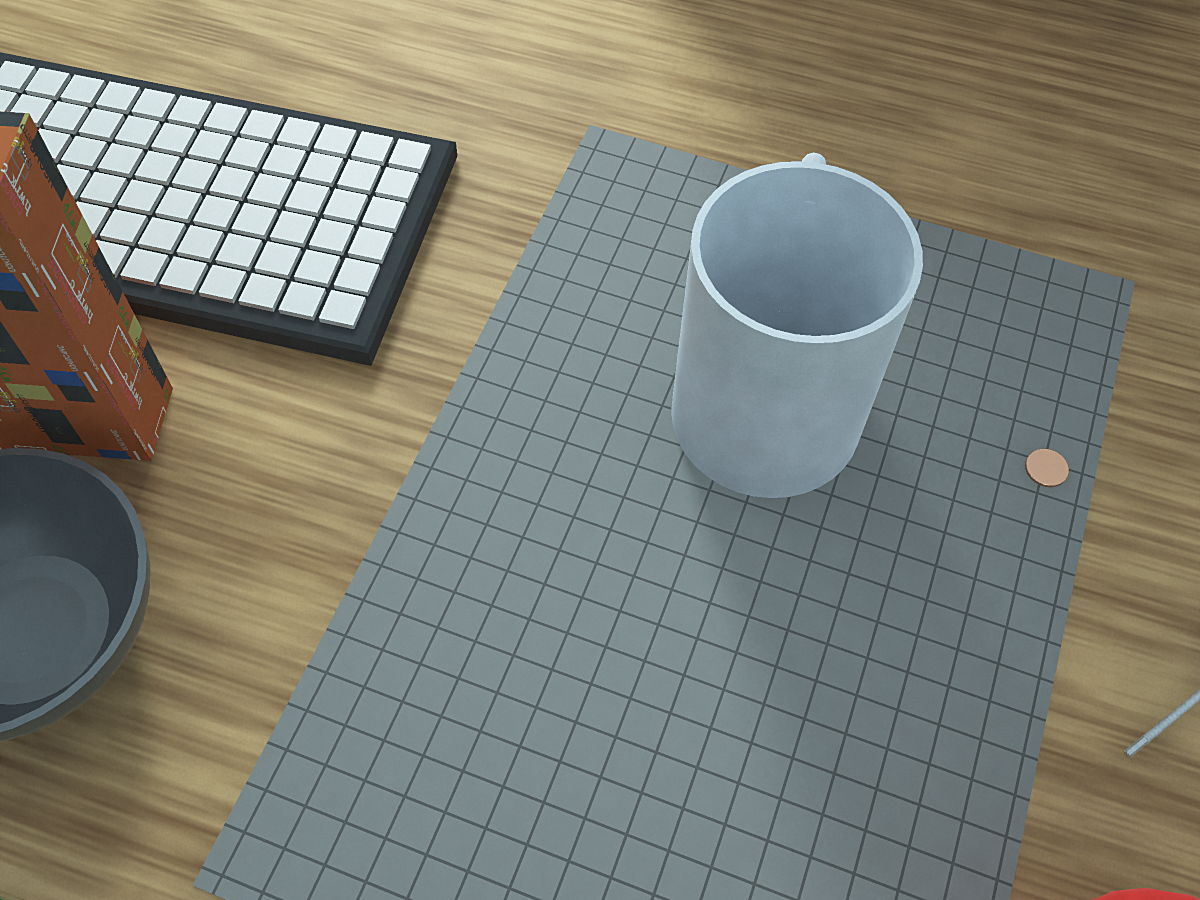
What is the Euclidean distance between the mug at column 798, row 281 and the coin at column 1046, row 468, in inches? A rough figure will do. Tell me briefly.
Best guess: 5 inches.
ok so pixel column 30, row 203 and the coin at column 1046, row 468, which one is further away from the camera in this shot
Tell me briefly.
It's the coin at column 1046, row 468.
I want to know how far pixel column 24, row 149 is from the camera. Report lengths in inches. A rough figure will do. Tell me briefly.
It's about 16 inches away.
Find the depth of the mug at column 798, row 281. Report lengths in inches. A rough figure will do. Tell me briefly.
Its depth is about 21 inches.
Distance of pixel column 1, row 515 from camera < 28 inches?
yes
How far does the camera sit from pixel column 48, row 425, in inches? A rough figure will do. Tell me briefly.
It's 20 inches away.
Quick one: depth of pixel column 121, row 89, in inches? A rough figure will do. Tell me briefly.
Estimated at 24 inches.
